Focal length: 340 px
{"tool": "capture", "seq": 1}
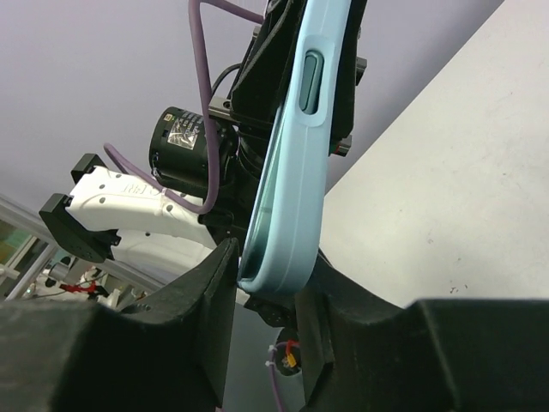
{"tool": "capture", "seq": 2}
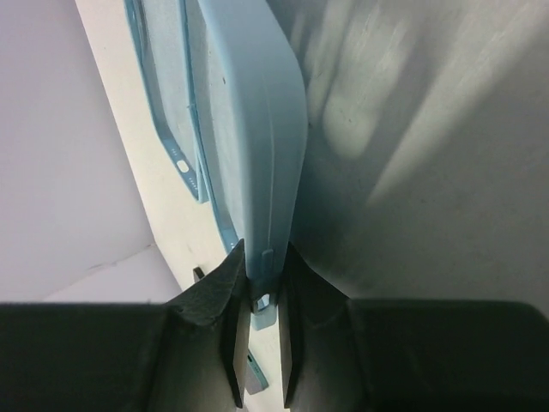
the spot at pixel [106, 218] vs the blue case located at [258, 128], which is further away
the spot at pixel [106, 218]
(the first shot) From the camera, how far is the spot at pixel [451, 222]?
464 mm
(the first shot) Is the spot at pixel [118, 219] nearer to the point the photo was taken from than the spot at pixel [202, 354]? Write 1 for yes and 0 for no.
0
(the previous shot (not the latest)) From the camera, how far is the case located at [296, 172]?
84 mm
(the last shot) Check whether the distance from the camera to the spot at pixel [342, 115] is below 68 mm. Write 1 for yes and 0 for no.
0
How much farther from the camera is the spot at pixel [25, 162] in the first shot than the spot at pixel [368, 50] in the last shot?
528 mm
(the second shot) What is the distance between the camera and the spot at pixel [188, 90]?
167 mm
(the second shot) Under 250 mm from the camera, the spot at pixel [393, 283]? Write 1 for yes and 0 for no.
1
